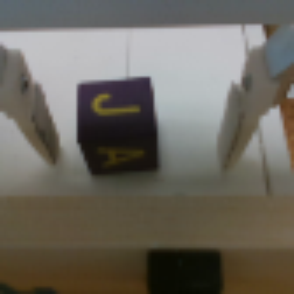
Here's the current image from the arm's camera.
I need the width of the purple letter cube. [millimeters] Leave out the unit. 35
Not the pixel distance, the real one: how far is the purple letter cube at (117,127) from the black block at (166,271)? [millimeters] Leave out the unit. 80
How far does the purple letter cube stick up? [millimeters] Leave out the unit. 35
